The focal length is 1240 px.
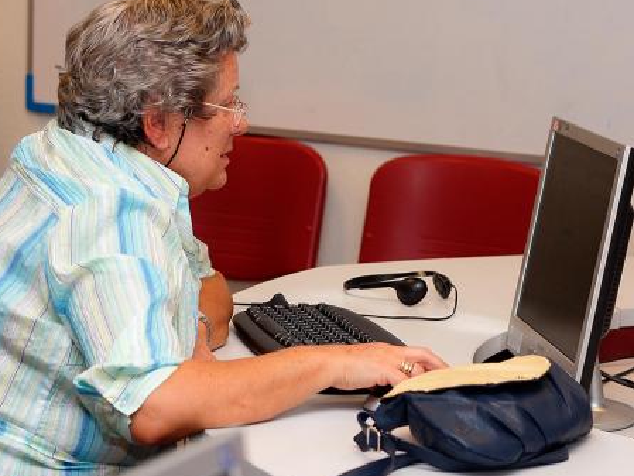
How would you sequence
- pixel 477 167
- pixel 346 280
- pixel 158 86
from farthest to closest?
1. pixel 477 167
2. pixel 346 280
3. pixel 158 86

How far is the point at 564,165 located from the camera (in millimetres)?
1954

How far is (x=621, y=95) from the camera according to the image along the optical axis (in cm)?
323

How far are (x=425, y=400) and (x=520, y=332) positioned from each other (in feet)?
1.89

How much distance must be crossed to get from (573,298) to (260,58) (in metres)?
2.01

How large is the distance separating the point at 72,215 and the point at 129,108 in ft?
0.79

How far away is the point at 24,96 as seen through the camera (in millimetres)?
4063

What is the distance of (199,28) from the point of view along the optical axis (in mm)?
1855

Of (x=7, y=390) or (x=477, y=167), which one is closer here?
(x=7, y=390)

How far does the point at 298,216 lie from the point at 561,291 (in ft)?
5.44

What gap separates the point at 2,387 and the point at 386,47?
2.00 m

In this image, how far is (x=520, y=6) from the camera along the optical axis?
10.9 feet

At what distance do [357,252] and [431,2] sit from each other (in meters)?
0.76

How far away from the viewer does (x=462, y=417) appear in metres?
1.52

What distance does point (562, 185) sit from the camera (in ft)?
6.40

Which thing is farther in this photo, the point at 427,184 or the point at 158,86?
the point at 427,184

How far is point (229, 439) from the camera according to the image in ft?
2.12

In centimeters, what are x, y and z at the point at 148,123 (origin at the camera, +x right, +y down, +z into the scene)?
(-26, -17, 188)

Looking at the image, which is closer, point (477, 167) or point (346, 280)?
point (346, 280)

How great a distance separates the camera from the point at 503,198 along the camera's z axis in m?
3.22

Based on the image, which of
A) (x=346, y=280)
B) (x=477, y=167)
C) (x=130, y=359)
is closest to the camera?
(x=130, y=359)

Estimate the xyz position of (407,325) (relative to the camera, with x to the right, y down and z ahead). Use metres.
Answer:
(0.17, 0.16, 2.26)

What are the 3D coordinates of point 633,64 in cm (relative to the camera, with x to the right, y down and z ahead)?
(82, -45, 320)
